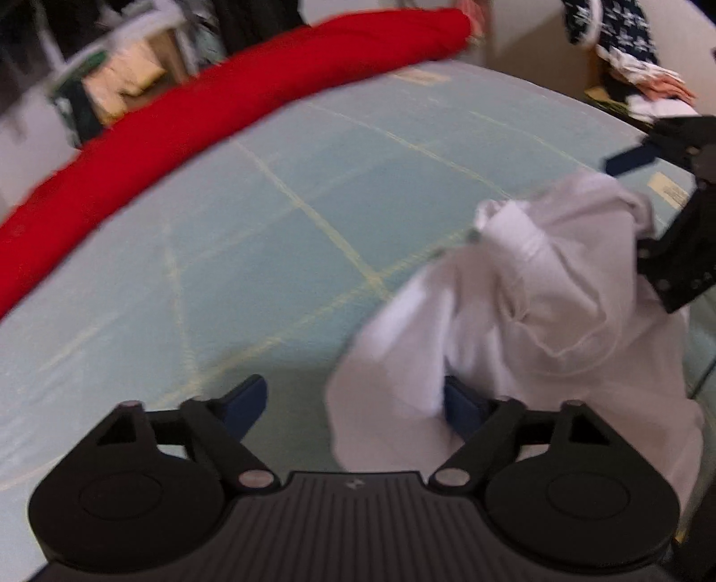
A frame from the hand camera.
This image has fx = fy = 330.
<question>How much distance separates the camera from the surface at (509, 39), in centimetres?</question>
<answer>121.8 cm</answer>
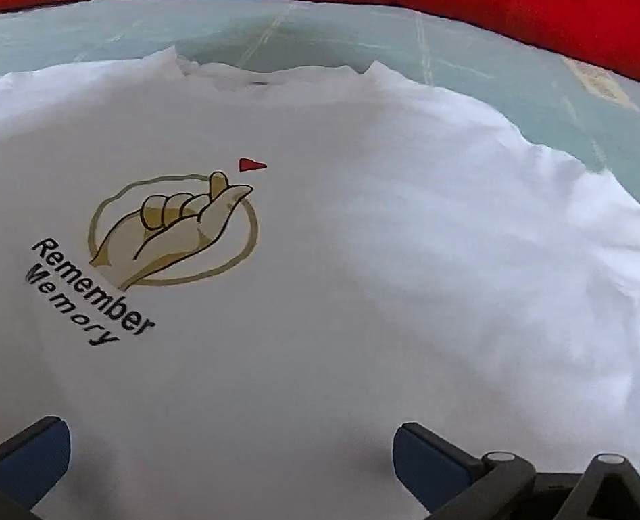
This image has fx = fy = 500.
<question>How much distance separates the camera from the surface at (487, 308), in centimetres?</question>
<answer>20.8 cm</answer>
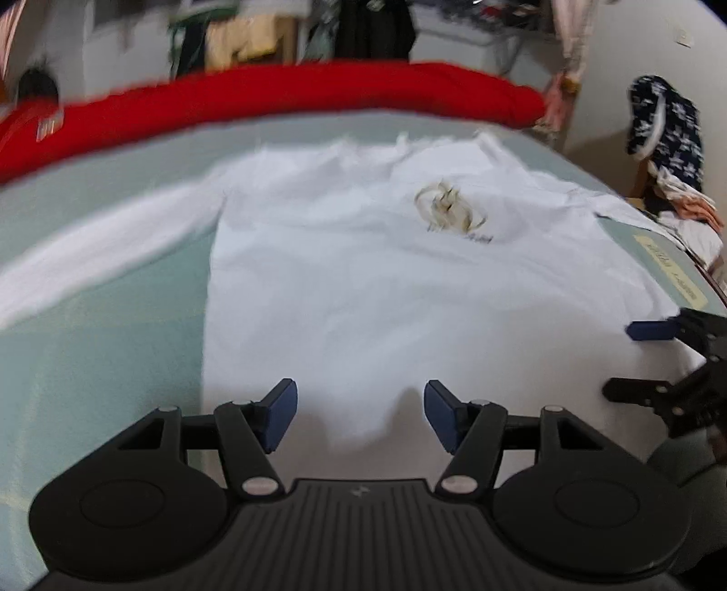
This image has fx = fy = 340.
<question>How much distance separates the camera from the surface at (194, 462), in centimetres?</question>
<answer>13.6 cm</answer>
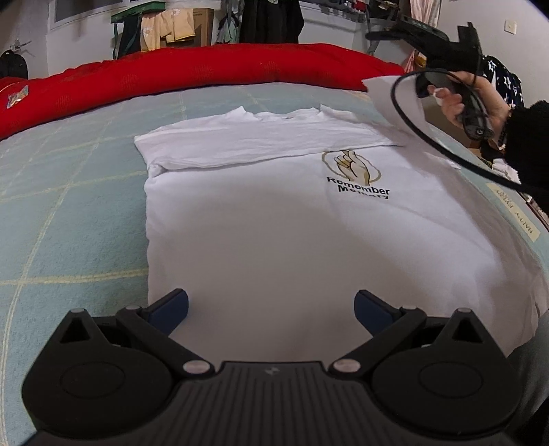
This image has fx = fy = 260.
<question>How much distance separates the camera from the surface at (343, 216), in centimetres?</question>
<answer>22.4 cm</answer>
